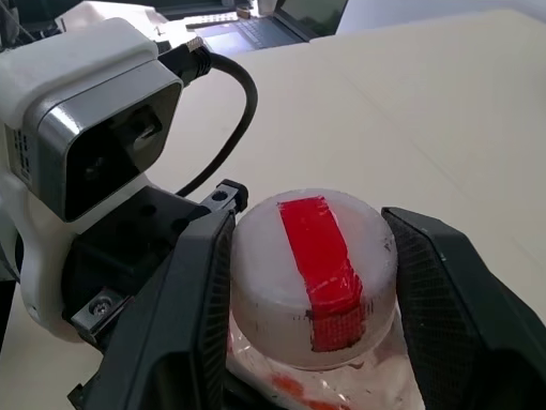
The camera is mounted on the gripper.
gripper opening for the cap - 0.03 m.
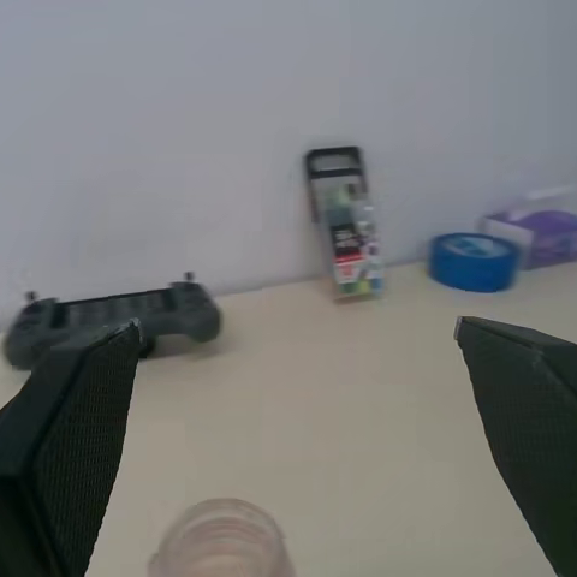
gripper opening for the blue tape roll - 0.12 m.
